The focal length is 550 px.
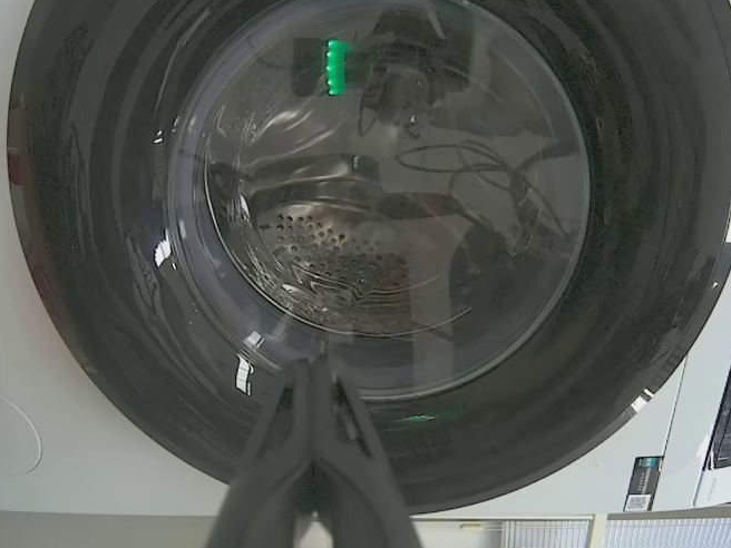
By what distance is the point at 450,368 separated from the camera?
0.405m

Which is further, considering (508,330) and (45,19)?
(508,330)

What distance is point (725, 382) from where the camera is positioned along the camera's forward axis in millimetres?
419

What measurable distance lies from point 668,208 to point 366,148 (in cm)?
18.4

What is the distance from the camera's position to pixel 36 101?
311 mm

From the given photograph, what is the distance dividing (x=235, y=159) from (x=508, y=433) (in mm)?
274

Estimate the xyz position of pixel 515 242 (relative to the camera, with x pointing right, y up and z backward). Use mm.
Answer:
(99, 21, -372)

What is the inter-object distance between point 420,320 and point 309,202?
11.8 centimetres

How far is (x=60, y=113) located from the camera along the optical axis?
0.313 meters

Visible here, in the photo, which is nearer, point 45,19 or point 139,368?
point 45,19

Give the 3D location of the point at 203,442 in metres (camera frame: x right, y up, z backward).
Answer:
(-0.123, -0.128, -0.405)

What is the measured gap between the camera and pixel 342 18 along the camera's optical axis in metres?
0.331

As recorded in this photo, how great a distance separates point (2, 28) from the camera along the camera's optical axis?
1.048ft

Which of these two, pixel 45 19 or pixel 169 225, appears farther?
pixel 169 225

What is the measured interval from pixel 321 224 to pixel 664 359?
240 millimetres

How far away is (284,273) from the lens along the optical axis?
40.2 cm

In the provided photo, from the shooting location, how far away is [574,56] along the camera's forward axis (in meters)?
0.312

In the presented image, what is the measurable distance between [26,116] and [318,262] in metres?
0.209

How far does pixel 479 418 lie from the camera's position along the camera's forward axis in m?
0.403

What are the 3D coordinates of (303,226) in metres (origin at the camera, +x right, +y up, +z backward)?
(-0.045, 0.034, -0.388)
